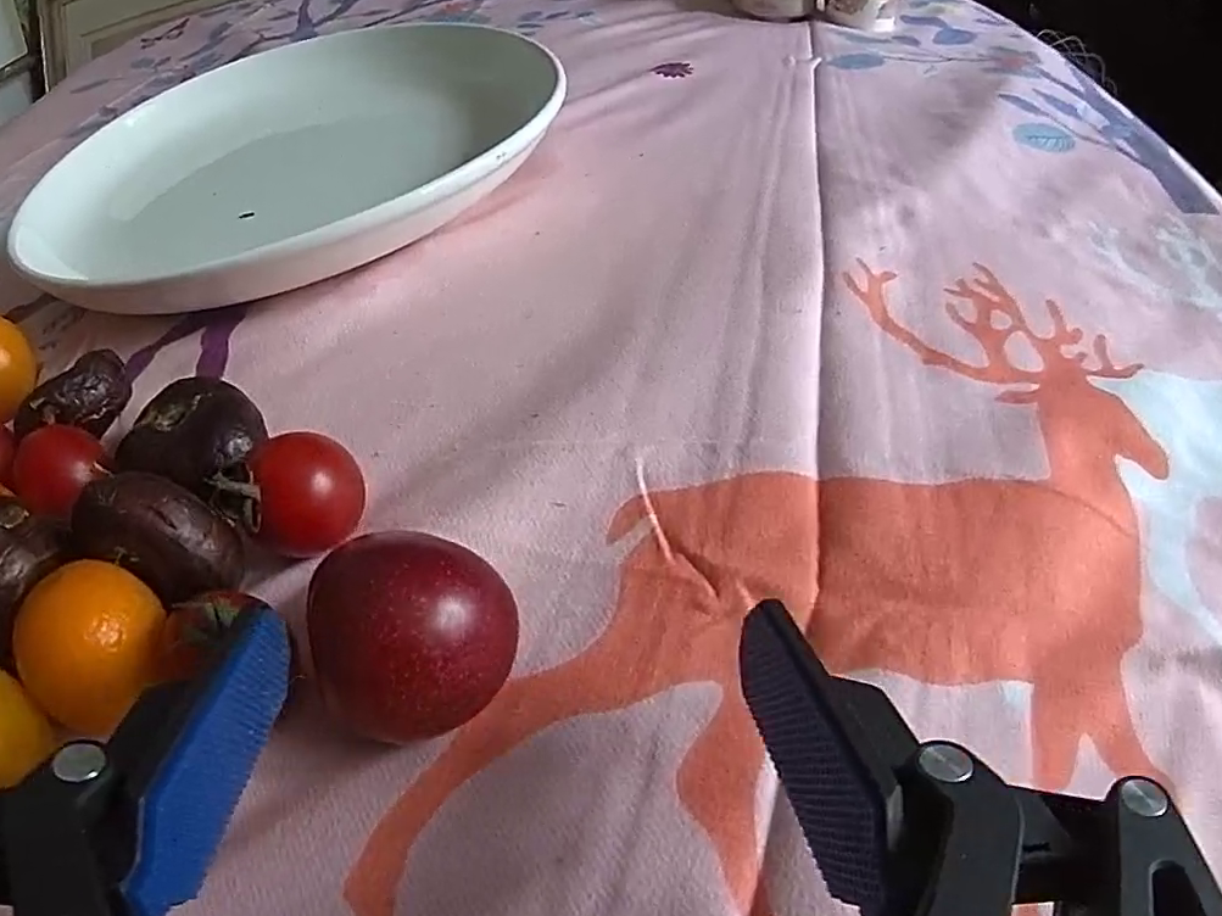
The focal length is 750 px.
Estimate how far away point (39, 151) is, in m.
0.440
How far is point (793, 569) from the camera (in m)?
0.151
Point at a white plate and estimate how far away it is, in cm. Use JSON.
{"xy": [284, 167], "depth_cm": 32.5}
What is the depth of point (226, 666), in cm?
9.4
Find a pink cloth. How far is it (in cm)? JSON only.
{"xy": [1104, 502], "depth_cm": 14.8}
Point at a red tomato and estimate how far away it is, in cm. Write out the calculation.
Position in the image: (305, 474)
Edges: (258, 498), (365, 486)
Size in pixels = sqrt((365 - 258)**2 + (498 - 486)**2) = 108 px
Actual size ~ 2.4 cm
Depth = focal length * actual size / size in pixels = 750 * 2.4 / 108 = 16.7 cm
